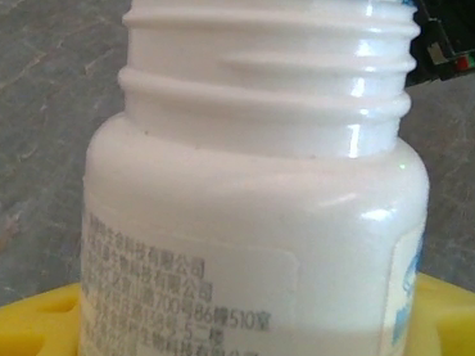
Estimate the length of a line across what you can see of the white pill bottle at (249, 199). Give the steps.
Real size ~ 4.3 cm
Endpoints: (83, 193), (427, 206)
Size in the image = sqrt((427 - 83)**2 + (206 - 193)**2) = 344 px
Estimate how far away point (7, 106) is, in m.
0.37
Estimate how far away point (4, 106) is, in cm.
37.1
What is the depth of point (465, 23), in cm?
23.7
